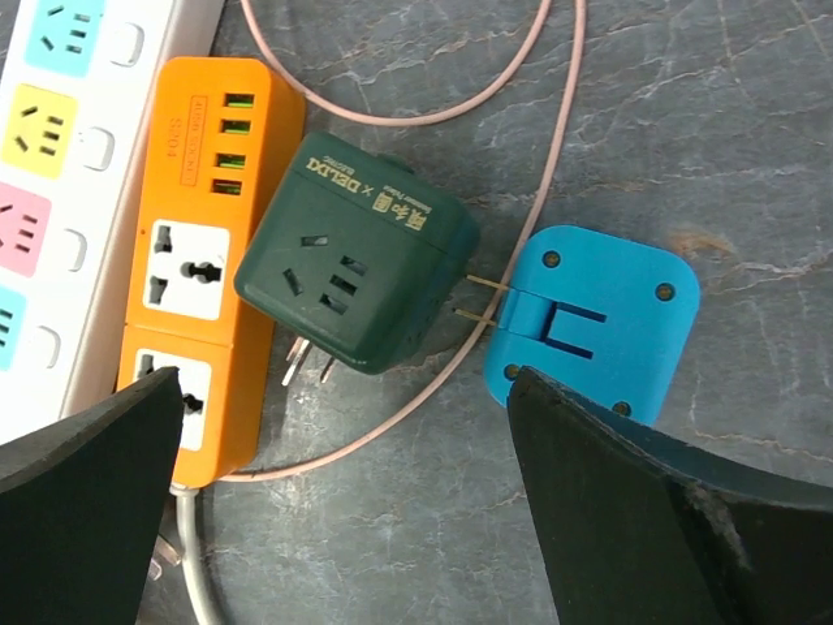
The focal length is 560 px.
To decrease the gap between the green adapter at [363, 244] and the white power strip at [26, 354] by moving only the green adapter at [363, 244], do I sweep it right or left in the image?
Answer:
left
Camera's-eye view: which sideways move, left or right, would risk hitting the white power strip?
Answer:
left
Knock the green adapter at [363, 244] into the blue adapter at [600, 305]: which way does the blue adapter at [600, 305] go on camera, left or right?
Answer:
right
If your eyes travel down the frame, which of the white power strip or the orange socket block at [229, 110] is the final one they meet?
Answer:
the white power strip
